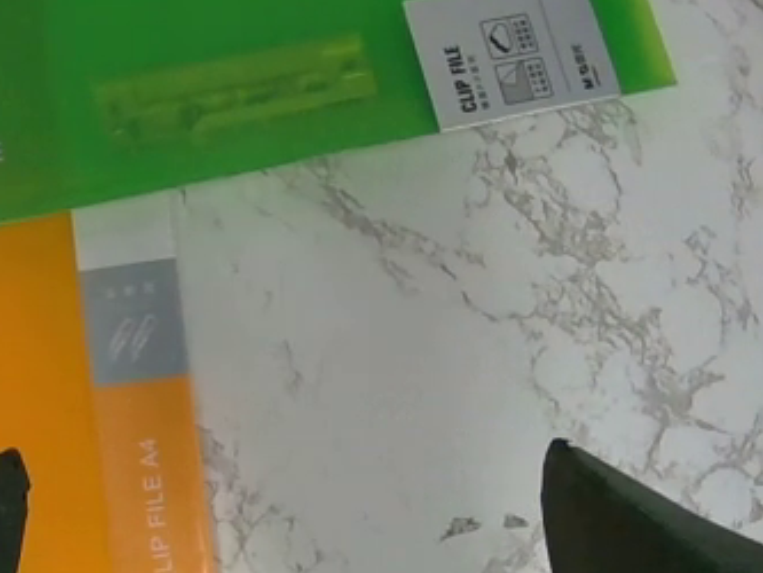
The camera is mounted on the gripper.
(1) Tell me how far the end effector's fingertips are from the green clip file at pixel (186, 12). (Unit: cm)
Solution: About 23.2 centimetres straight-line.
